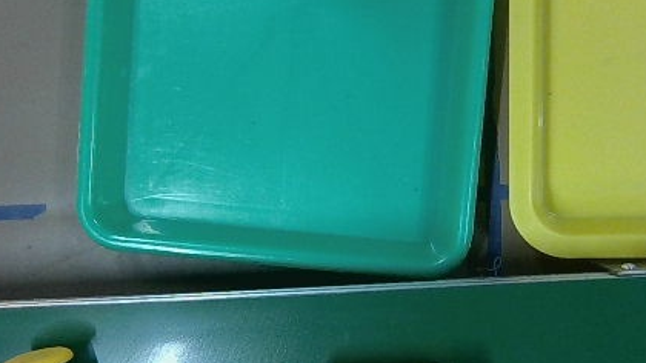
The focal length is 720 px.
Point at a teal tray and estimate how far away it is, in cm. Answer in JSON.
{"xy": [291, 20], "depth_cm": 46.3}
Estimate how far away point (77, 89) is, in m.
0.475
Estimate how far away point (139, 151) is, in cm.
47.3
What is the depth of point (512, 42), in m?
0.432
